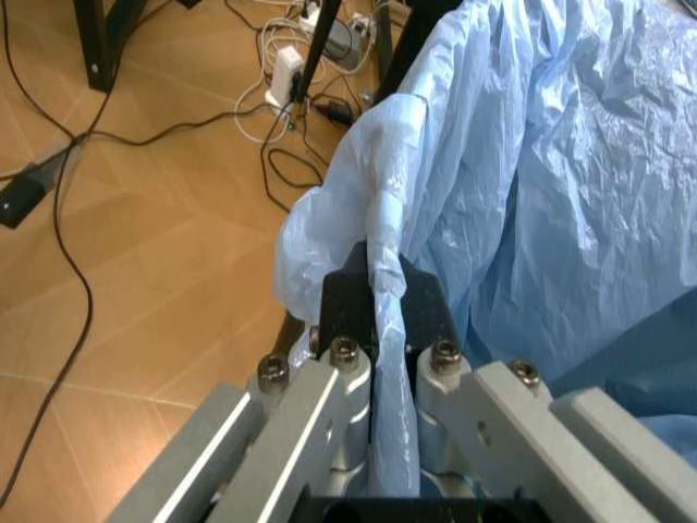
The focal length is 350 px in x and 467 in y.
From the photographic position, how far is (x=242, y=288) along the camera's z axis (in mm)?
925

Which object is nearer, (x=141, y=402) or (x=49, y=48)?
(x=141, y=402)

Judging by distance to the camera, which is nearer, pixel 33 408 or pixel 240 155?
pixel 33 408

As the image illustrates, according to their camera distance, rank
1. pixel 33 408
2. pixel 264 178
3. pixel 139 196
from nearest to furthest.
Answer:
pixel 33 408
pixel 139 196
pixel 264 178

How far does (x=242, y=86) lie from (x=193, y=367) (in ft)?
2.649

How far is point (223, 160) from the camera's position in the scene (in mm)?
1087

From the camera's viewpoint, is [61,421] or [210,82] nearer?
[61,421]

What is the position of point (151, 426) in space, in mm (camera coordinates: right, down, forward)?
(-402, 248, 721)

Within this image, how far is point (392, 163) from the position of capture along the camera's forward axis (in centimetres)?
11.7

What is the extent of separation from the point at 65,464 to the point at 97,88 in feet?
2.638

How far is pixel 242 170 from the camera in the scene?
1096 millimetres

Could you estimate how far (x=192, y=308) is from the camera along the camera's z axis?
856mm

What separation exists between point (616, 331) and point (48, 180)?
1.119 meters

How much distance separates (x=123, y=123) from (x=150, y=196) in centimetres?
22.0

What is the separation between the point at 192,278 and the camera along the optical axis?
88.9 centimetres

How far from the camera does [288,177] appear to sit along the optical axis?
45.34 inches

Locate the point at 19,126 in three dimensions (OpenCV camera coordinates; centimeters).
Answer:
(-84.8, -27.0, 90.2)

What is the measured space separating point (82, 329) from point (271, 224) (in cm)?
49.4

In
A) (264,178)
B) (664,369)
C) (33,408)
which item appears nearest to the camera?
(664,369)

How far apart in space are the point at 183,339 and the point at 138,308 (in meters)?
0.115

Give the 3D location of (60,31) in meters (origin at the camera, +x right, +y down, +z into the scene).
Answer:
(-0.893, -0.549, 1.085)

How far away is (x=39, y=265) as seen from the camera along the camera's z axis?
77.9cm

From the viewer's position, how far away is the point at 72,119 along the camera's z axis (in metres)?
0.966
